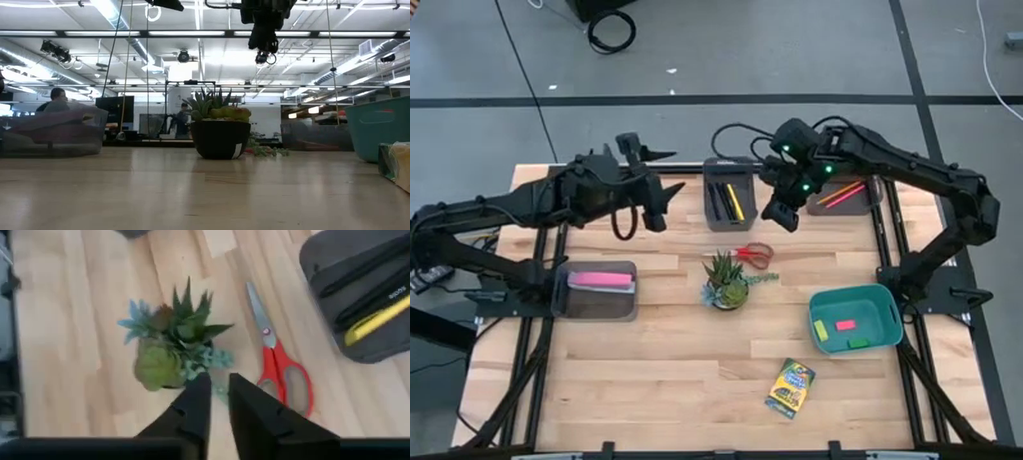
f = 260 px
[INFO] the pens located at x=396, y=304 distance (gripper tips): 28.2cm
